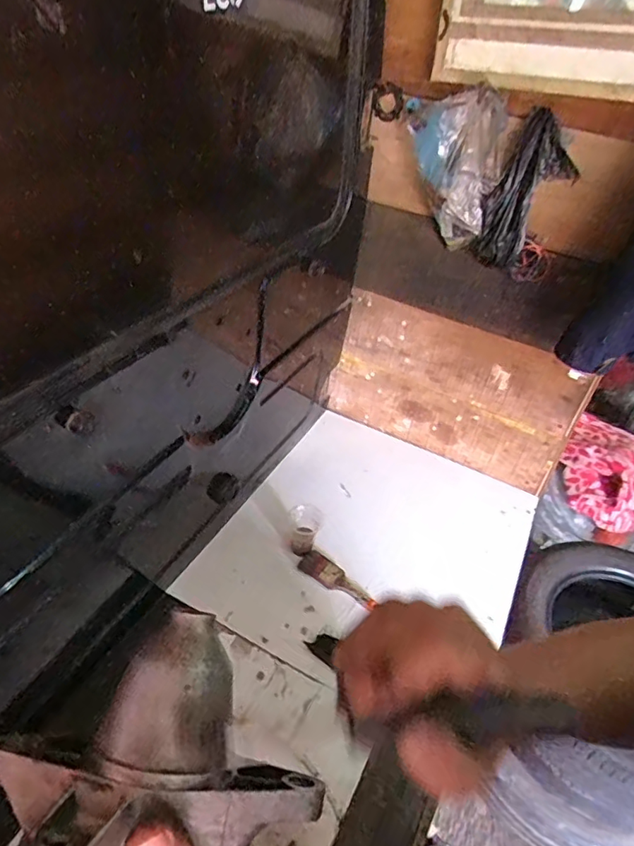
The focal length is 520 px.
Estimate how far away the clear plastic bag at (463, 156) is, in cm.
95.0
